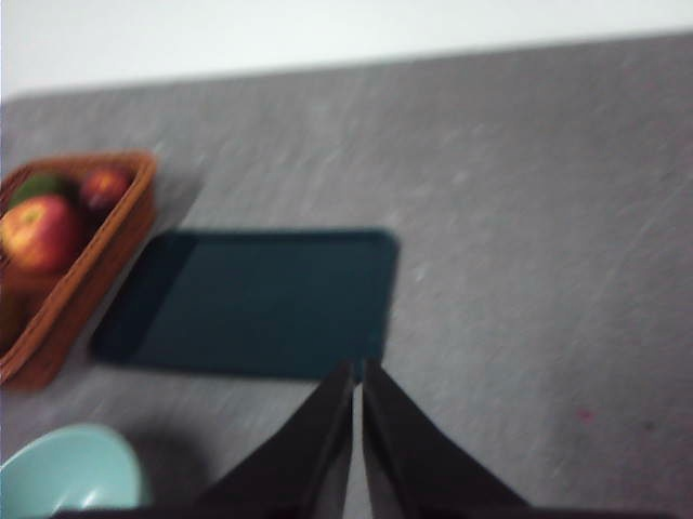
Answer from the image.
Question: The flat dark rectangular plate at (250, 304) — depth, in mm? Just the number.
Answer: 440

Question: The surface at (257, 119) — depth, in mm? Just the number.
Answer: 663

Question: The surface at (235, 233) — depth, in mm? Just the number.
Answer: 506

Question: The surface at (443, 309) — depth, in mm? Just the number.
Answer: 400

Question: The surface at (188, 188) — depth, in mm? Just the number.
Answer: 583

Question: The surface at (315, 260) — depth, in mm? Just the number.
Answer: 461

